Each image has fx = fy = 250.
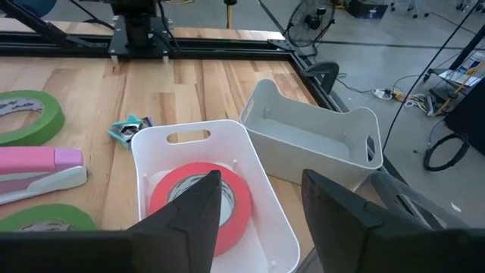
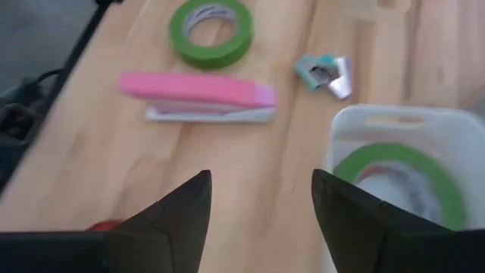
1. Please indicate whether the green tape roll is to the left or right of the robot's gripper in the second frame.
right
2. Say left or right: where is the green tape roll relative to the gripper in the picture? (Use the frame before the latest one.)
left
